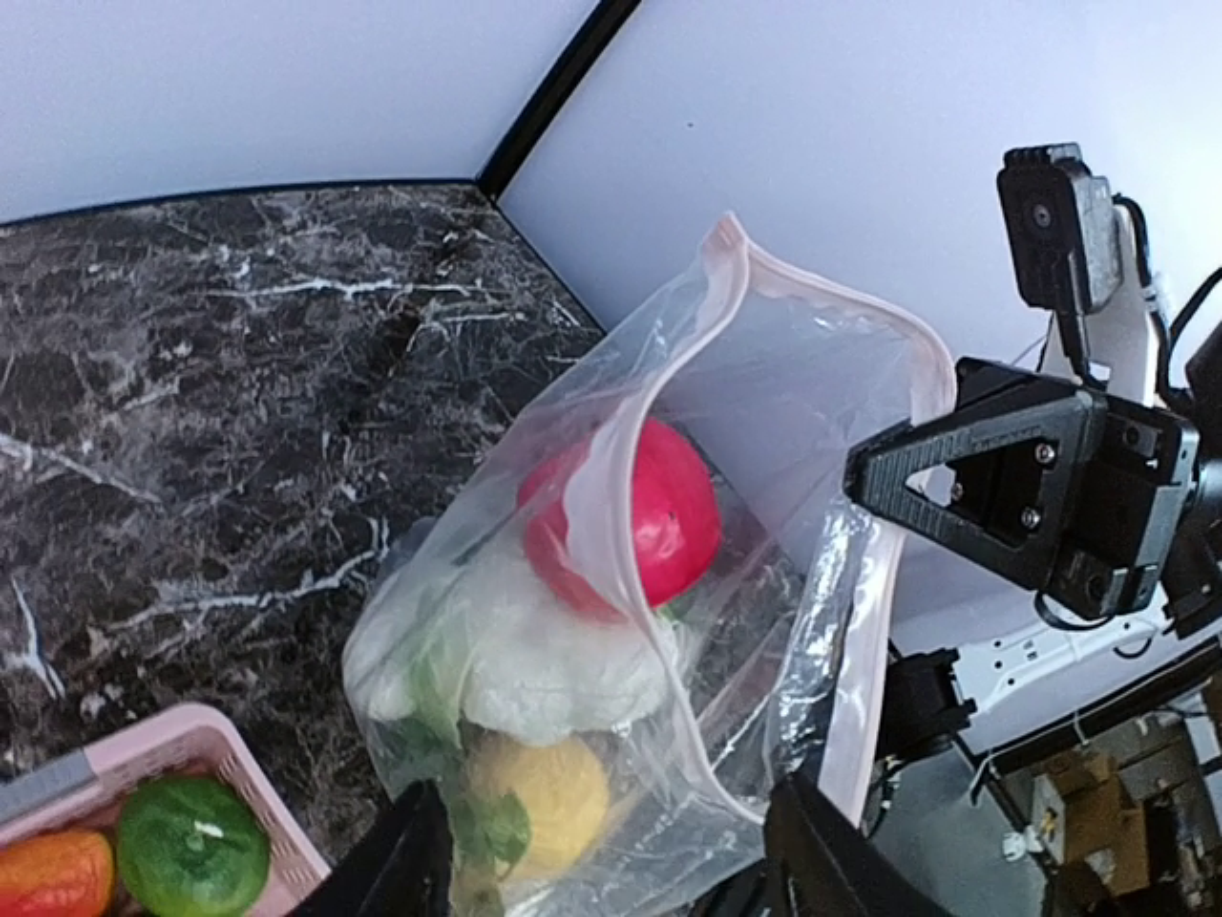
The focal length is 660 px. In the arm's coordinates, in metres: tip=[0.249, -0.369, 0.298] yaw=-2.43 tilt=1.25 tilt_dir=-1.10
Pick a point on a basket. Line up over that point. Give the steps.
Basket: pixel (83, 788)
Spot straight below the gripper: (290, 881)
Gap right in the image ≈ -0.105 m
Gap up in the image ≈ 0.009 m
Image right, in the arm's axes = (cos(yaw), sin(yaw)) = (cos(-2.43), sin(-2.43)) = (-0.757, -0.653)
Image up, in the arm's axes = (-sin(yaw), cos(yaw)) = (0.653, -0.757)
Move = gap right × image right + gap up × image up = -0.105 × (-0.757, -0.653) + 0.009 × (0.653, -0.757) = (0.085, 0.062) m
New position = tip + move = (0.249, -0.369) + (0.085, 0.062) = (0.334, -0.307) m
Length of the move = √(0.085² + 0.062²) = 0.105 m
Lined up to begin with (within 0.02 m)? 0.105 ≥ 0.02, so no
